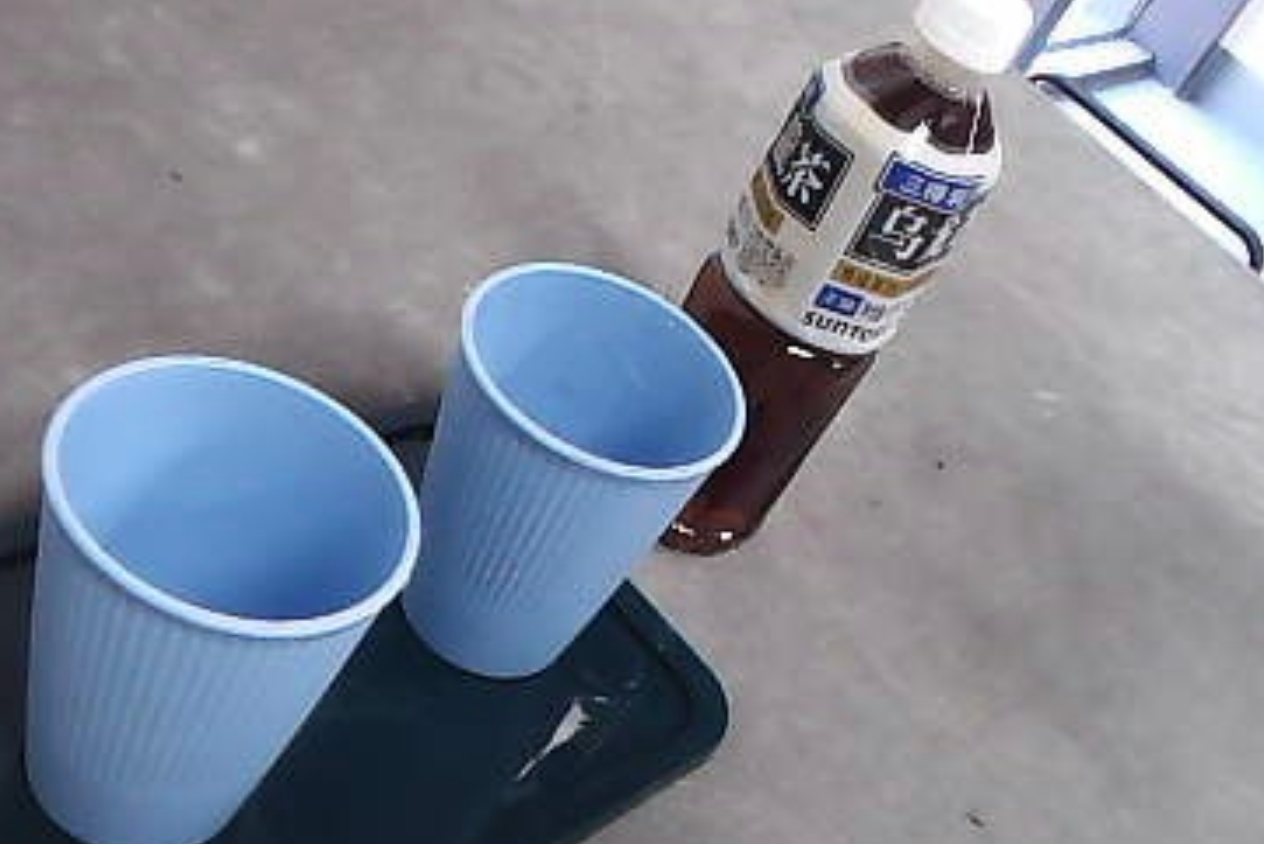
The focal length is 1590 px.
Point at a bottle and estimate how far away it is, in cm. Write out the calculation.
Location: (880, 162)
Edge pixels: (736, 200), (904, 308)
Span in pixels = √((904 − 736)² + (308 − 200)²) = 200 px
True span ≈ 6.3 cm
Depth = focal length × true span ÷ span in pixels = 1590 × 6.3 ÷ 200 = 50.1 cm
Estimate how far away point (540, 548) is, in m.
0.440
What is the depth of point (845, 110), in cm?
46.1
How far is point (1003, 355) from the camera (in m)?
0.764
